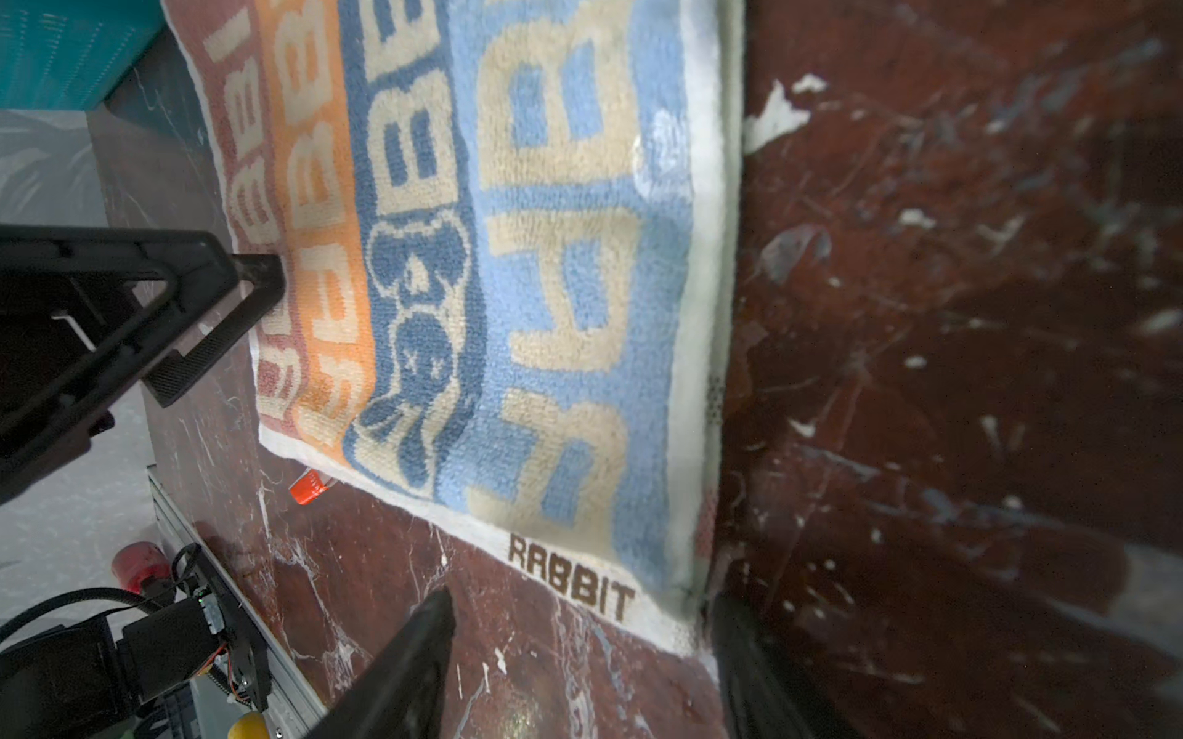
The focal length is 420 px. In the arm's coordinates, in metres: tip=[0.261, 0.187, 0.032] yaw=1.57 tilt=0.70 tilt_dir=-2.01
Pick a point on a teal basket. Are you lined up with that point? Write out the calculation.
Teal basket: pixel (88, 26)
Spot straight below the gripper: (606, 575)
Gap right in the image ≈ -0.326 m
Gap up in the image ≈ 0.202 m
Image right, in the arm's axes = (cos(yaw), sin(yaw)) = (cos(1.57), sin(1.57)) = (0.001, 1.000)
Image up, in the arm's axes = (-sin(yaw), cos(yaw)) = (-1.000, 0.001)
Move = gap right * image right + gap up * image up = -0.326 * (0.001, 1.000) + 0.202 * (-1.000, 0.001) = (-0.202, -0.326) m
Target = tip + move = (0.261, 0.187) + (-0.202, -0.326) = (0.059, -0.139) m
Distance to move = sqrt((-0.202)^2 + (-0.326)^2) = 0.384 m
Lined up (within 0.02 m)? 0.384 >= 0.02, so no
